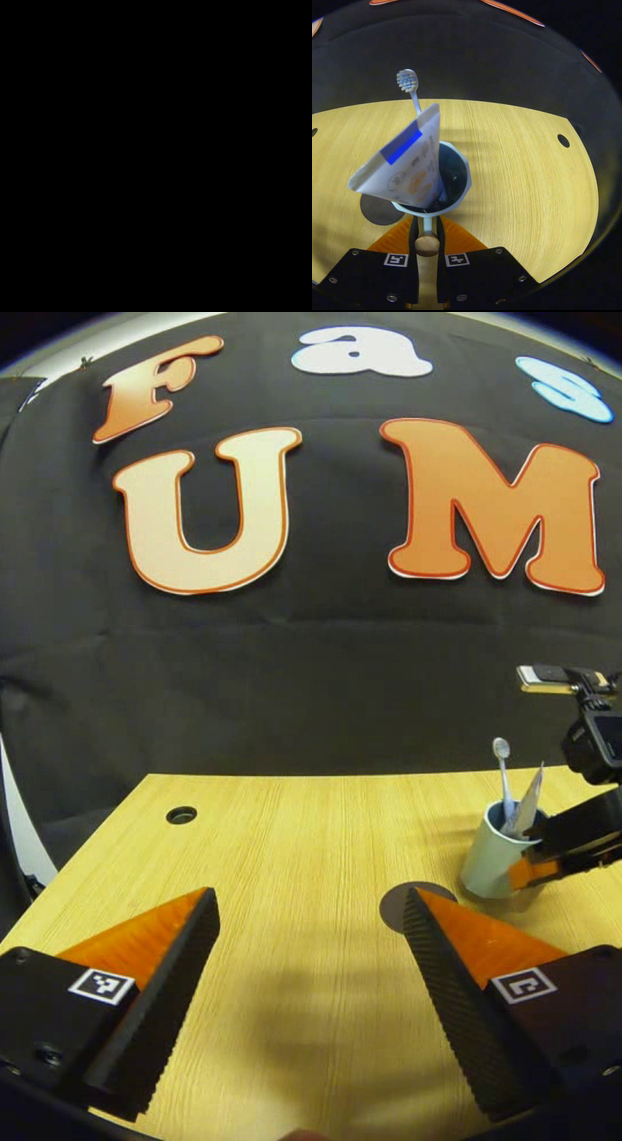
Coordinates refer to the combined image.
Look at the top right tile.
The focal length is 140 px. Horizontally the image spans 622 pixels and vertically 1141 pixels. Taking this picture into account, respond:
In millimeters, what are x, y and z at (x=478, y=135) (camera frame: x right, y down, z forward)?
(25, -47, 296)

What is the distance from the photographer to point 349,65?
181 mm

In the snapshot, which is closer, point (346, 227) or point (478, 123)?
point (346, 227)

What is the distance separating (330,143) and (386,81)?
0.802 feet

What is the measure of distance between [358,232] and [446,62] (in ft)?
1.41

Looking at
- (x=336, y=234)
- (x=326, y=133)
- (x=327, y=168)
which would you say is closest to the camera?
(x=336, y=234)

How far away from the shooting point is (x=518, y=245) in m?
0.18

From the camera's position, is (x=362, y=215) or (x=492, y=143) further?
(x=492, y=143)

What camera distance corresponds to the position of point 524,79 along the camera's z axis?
0.29 meters

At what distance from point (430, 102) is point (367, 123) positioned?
0.18 m

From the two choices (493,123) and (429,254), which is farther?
(493,123)

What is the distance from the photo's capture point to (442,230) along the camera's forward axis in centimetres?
10.8

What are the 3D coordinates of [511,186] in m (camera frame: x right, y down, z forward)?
(0.085, 0.063, 0.244)

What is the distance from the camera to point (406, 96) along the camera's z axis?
1.065 ft

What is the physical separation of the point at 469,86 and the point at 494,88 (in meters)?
0.07

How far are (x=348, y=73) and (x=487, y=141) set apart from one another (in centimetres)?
41.4

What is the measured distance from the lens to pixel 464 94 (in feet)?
1.12

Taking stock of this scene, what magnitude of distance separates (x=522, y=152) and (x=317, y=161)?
1.617 ft

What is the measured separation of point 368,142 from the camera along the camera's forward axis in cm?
24.4

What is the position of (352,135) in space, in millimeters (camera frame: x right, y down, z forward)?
(-272, -58, 246)

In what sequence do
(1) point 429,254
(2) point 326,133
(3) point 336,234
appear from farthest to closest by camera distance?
(2) point 326,133
(3) point 336,234
(1) point 429,254

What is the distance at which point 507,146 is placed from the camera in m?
0.29

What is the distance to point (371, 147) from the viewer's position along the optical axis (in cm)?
23.9
